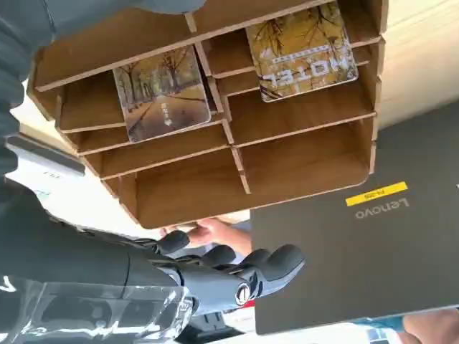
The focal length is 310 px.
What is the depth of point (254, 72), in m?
0.209
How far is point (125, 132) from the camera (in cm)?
21.9
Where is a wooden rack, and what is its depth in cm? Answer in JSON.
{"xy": [282, 150], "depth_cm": 27.5}
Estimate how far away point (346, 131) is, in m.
0.269
